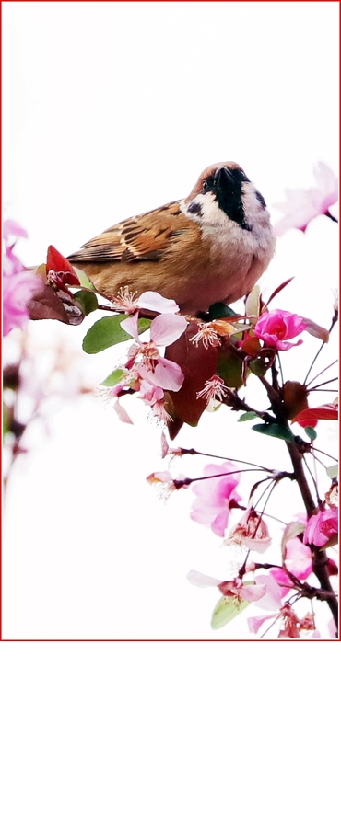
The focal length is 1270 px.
Input: What's the z-distance of the sparrow from the camera (cm)?
Output: 61.6
Input: Depth of the reddish leaf at (194,376) from the viewer (cm)?
Output: 58.4
Input: Need depth of the green leaf at (105,334) from the camera. (in cm)
Output: 59.4
Input: Can you tell how far the pink blossom at (151,351) is from the camera (cm)?
Output: 57.9
Input: Determine the distance from the sparrow at (187,246) to the pink blossom at (151,351). (in cm)
Output: 6.7
Input: How far into the scene is the spot at (305,209), counting from the camera (cm)?
Output: 62.0
Input: Give me the range from the camera to the spot at (191,213). (in cm)
Output: 62.0
